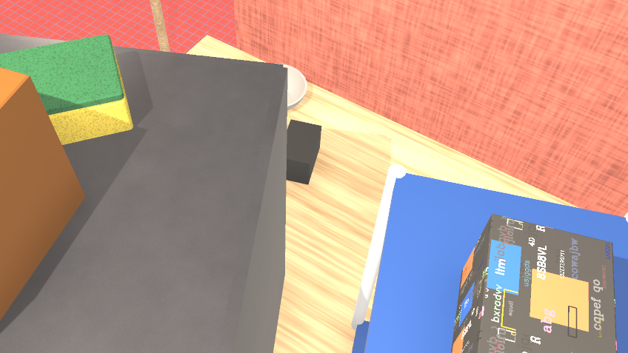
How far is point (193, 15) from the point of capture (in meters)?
2.071

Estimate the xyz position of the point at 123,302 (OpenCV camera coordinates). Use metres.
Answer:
(-0.102, 0.067, 0.316)

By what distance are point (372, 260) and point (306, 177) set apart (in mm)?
248

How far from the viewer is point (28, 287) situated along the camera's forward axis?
0.319m

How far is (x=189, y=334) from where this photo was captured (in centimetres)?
30.7

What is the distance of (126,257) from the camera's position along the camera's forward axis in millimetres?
332

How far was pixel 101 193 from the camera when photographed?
0.357m

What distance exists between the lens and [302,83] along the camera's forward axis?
84.2 cm

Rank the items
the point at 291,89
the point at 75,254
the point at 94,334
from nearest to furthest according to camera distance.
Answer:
1. the point at 94,334
2. the point at 75,254
3. the point at 291,89

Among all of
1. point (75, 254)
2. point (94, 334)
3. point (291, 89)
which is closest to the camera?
point (94, 334)

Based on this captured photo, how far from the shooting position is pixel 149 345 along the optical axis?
30.3 cm

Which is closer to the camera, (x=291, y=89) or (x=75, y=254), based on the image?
(x=75, y=254)

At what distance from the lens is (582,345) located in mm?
283

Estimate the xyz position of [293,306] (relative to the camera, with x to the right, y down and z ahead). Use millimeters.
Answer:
(-23, 146, 665)

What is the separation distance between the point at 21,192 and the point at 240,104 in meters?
0.157

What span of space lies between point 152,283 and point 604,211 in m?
0.743

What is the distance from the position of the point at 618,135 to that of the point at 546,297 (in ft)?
1.810

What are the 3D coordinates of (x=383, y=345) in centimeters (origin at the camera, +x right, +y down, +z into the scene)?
(4.1, 10.0, 35.1)

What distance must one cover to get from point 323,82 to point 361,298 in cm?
49.5

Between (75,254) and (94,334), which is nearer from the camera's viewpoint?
(94,334)

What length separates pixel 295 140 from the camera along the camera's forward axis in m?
0.752

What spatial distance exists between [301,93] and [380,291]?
50.9 centimetres
